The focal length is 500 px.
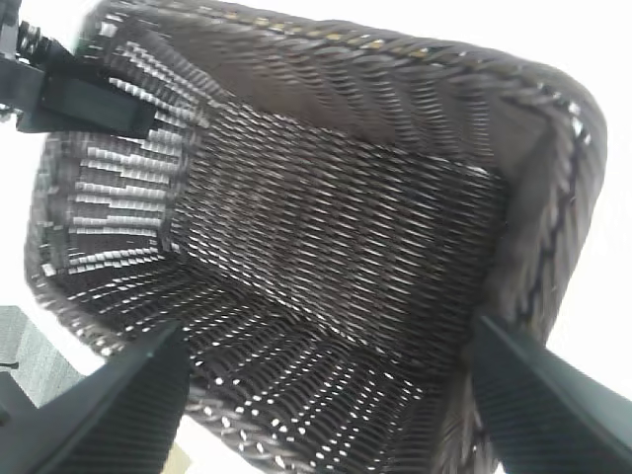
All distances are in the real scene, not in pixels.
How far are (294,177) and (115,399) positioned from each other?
28.4cm

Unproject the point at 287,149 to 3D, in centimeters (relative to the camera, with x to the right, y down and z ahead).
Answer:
(-2.3, -5.6, 36.8)

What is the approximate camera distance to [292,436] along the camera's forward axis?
0.24 meters

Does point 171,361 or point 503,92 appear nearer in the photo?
point 171,361

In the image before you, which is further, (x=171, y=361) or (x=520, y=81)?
(x=520, y=81)

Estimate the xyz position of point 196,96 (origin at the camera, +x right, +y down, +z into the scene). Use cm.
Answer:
(-8.9, -9.4, 36.8)

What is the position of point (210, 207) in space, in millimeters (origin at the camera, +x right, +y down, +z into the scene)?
(-84, -14, 395)

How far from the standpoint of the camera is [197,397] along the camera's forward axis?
0.25 m

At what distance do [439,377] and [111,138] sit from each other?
258 millimetres

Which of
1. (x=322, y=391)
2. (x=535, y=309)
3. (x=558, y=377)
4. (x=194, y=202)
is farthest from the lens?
(x=194, y=202)

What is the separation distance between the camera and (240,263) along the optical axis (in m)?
0.37

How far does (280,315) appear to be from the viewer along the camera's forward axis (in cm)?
34.5

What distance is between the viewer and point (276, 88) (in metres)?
0.32

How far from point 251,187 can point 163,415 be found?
282mm

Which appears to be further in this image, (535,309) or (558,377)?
(535,309)

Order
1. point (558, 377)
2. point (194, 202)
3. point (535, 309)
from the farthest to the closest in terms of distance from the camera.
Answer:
1. point (194, 202)
2. point (535, 309)
3. point (558, 377)

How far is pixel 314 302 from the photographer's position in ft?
1.11

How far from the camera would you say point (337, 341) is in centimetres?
32.5

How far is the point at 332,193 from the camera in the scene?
13.57 inches

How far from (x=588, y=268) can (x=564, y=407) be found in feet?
0.69

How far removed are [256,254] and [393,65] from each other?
197 mm

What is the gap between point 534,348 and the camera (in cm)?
10.0

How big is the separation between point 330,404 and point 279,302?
9.2cm
